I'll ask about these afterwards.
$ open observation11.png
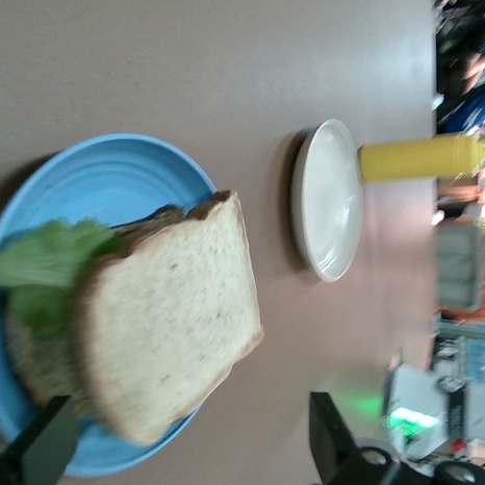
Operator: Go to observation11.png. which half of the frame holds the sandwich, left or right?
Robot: left
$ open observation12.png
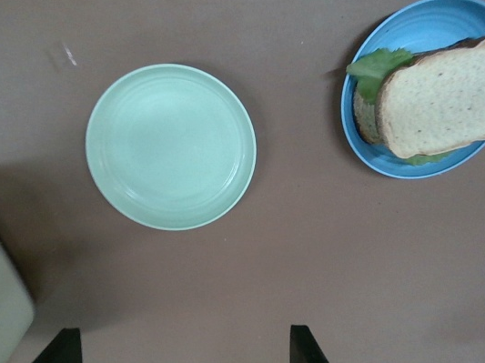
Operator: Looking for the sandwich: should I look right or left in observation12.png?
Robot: right
